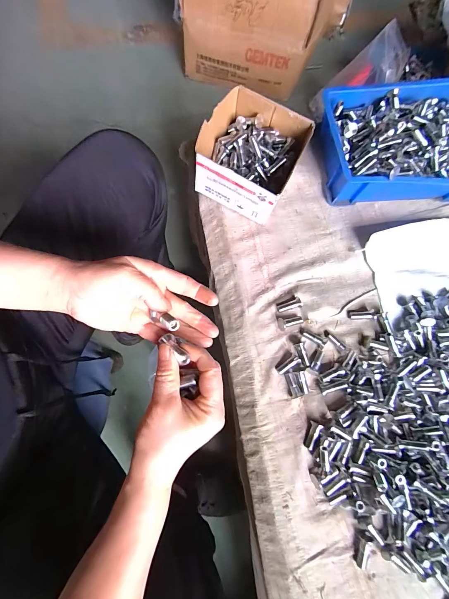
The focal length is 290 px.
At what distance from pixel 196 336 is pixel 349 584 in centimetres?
36.7

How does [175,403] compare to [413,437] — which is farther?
[413,437]

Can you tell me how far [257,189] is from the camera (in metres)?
0.395

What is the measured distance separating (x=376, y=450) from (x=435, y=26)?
1.462 meters

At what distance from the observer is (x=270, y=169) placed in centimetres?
44.5

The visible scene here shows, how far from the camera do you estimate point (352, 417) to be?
0.392 meters

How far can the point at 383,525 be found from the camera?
1.234ft

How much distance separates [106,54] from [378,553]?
146.6cm

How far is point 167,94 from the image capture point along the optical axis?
928 millimetres

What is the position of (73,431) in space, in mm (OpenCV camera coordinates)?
(-206, 180, 392)

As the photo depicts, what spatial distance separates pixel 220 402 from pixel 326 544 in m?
0.279

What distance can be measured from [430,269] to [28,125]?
108.3cm

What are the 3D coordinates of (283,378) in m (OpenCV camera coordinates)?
(0.084, 0.113, 0.408)

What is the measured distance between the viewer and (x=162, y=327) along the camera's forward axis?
29.0 cm

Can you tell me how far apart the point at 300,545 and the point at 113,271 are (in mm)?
397

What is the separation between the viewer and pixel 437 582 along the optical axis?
36.4 cm

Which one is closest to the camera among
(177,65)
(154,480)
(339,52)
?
(154,480)

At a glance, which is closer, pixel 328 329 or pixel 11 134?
pixel 328 329

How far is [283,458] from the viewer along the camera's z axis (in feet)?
1.249

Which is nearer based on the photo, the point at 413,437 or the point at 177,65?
the point at 413,437

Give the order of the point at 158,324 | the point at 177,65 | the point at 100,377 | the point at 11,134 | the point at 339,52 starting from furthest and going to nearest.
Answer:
the point at 339,52, the point at 177,65, the point at 11,134, the point at 100,377, the point at 158,324

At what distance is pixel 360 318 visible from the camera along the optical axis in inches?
17.37

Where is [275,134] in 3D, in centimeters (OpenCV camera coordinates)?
(8.1, -26.4, 46.1)
